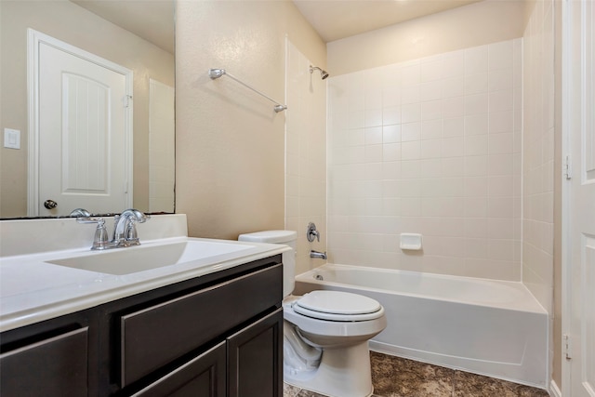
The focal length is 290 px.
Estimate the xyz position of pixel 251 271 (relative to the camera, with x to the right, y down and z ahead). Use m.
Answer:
(-0.14, 0.22, 0.85)

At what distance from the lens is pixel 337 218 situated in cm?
271

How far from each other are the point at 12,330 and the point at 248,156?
1407 mm

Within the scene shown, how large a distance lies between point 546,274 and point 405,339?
0.85 meters

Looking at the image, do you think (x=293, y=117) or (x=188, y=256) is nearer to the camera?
(x=188, y=256)

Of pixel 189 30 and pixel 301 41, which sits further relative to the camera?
pixel 301 41

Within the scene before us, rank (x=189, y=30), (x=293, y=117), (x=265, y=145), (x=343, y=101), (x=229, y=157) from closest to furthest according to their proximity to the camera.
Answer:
(x=189, y=30) → (x=229, y=157) → (x=265, y=145) → (x=293, y=117) → (x=343, y=101)

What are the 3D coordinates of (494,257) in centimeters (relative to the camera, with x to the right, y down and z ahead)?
(147, 44, 215)

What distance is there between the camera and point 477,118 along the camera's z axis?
7.24 ft

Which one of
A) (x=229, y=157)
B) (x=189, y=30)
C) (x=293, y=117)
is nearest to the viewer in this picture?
(x=189, y=30)

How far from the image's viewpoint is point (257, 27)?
1799 mm

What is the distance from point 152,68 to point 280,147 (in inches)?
39.0

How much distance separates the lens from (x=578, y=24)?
1.16m

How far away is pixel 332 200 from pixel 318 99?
929 millimetres

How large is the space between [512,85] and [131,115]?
2482 millimetres

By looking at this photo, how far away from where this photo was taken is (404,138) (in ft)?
8.02

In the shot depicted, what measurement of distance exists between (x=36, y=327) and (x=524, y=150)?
8.56 ft

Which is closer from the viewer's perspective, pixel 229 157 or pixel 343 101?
pixel 229 157

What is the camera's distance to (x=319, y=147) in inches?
103

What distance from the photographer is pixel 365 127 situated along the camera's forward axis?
2592 mm

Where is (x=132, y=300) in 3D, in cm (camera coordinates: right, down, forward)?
(-30, 19, 53)

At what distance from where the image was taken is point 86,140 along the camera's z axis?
95 cm

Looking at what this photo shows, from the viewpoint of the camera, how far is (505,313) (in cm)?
160
